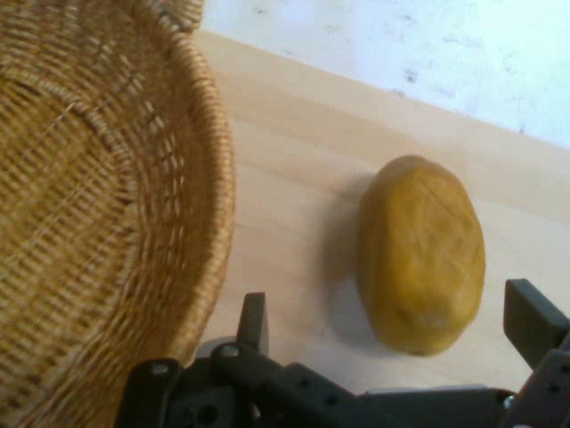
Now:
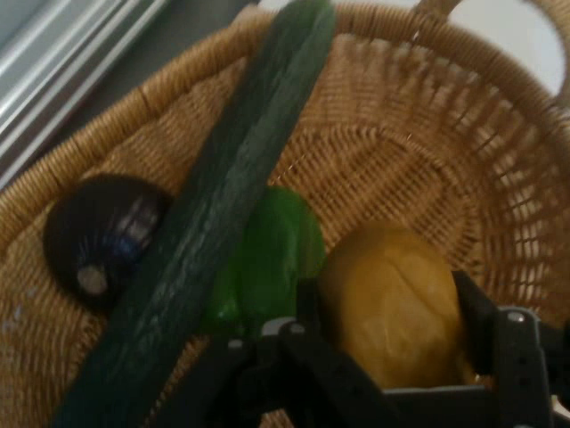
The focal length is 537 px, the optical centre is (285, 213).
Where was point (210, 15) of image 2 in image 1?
out of view
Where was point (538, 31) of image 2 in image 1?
out of view
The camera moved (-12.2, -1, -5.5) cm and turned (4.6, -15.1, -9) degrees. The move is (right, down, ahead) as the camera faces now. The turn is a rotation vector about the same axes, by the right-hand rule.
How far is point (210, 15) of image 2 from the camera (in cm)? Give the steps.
Match in image 1: out of view, so can't triangulate
Depth by eye ≈ 37.4 cm
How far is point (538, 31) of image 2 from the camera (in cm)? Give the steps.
Match in image 1: out of view, so can't triangulate
Depth by eye ≈ 39.3 cm
